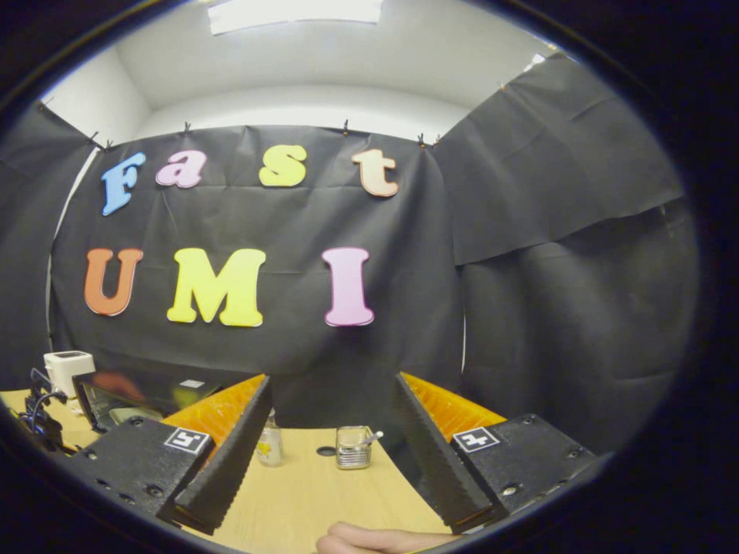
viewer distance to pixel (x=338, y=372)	31.3 in
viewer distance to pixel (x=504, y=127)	26.4 in
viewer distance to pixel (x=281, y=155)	36.3 in
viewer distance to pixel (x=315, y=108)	41.7 in
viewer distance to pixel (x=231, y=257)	30.9 in
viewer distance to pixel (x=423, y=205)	40.6 in
